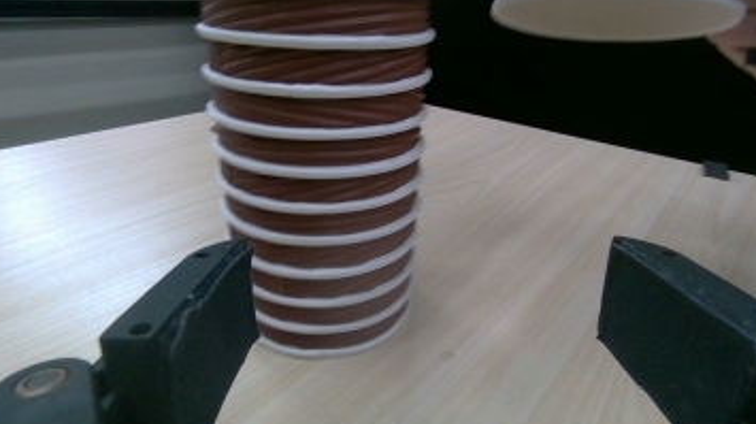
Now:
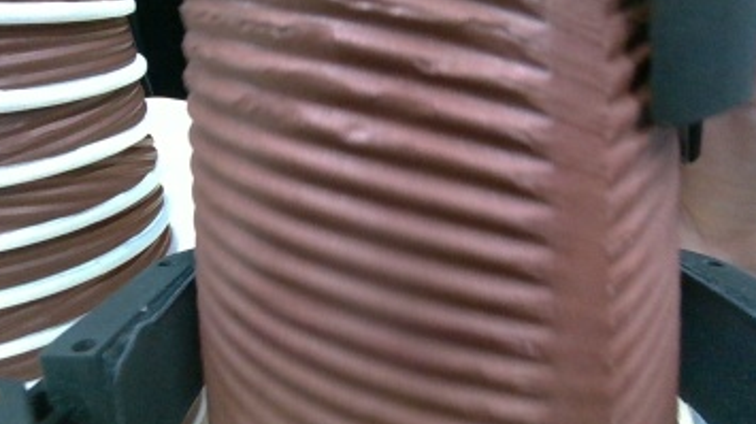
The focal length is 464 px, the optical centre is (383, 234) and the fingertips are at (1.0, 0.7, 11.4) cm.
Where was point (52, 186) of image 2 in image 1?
[383, 102]
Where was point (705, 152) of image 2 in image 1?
out of view
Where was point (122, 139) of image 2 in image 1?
[415, 81]
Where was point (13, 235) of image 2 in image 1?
[360, 129]
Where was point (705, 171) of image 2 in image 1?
out of view
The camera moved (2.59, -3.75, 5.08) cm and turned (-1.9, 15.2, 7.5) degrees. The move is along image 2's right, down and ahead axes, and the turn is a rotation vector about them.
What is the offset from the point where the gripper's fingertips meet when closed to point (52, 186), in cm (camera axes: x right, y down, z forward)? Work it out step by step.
Match in image 1: (383, 102)
Lens distortion: small
With the camera's turn undone = (383, 102) rotated by (1.9, -15.2, -7.5) degrees = (237, 89)
Shift in x = 237 - 52 = 185 px
Pixels from centre = 237 - 383 = -146 px
Depth = (focal length · move right - pixels from centre · move ahead) / shift = (464 · 2.59 - (-146) · 5.08) / 185 = (1201.76 - (-741.68)) / 185 = 1943.44 / 185 = 10.5 cm
Right of the camera = (x - centre x) · depth / focal length = (52 - 383) · 10.5 / 464 = -7.5 cm
Down from the camera = (y - centre y) · depth / focal length = (186 - 234) · 10.5 / 464 = -1.1 cm
From the fingertips = (right, down, depth) - fingertips = (-7.5, -1.1, 10.5) - (1.0, 0.7, 11.4) = (-8.5, -1.8, -0.9) cm
Between the fingers? no
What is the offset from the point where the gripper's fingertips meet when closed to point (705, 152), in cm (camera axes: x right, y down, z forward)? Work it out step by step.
Match in image 1: out of view, so can't triangulate
Depth by eye ≈ 13.7 cm
Right of the camera = (x - centre x) · depth / focal length = (705 - 383) · 13.7 / 464 = 9.5 cm
Down from the camera = (y - centre y) · depth / focal length = (152 - 234) · 13.7 / 464 = -2.4 cm
From the fingertips = (right, down, depth) - fingertips = (9.5, -2.4, 13.7) - (1.0, 0.7, 11.4) = (8.5, -3.1, 2.3) cm
Between the fingers? no
